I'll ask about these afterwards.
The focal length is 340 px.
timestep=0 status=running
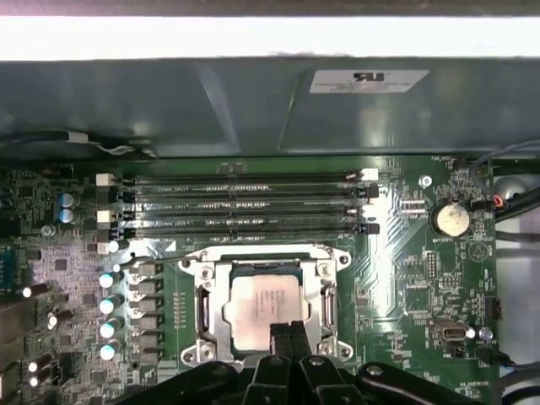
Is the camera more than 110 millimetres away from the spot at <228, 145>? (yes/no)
yes
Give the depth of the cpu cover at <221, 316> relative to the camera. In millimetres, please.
192 millimetres
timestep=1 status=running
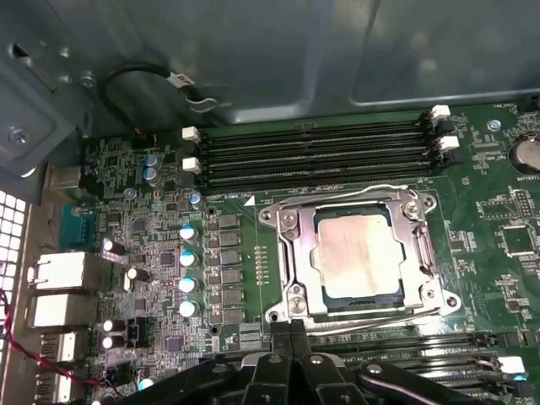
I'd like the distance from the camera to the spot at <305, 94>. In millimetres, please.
197 millimetres
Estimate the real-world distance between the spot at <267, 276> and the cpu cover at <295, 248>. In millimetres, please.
21 millimetres
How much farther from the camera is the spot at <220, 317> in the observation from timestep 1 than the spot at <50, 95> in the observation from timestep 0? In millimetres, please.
72 millimetres
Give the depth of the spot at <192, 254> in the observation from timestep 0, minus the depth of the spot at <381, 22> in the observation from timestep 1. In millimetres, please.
49 millimetres
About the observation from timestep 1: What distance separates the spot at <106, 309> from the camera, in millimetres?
181 millimetres
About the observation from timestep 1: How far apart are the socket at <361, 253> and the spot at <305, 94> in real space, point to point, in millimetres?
97 millimetres
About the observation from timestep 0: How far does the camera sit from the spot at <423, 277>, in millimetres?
204 millimetres
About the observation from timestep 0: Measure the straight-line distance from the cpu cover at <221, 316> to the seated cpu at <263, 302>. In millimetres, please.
25 millimetres
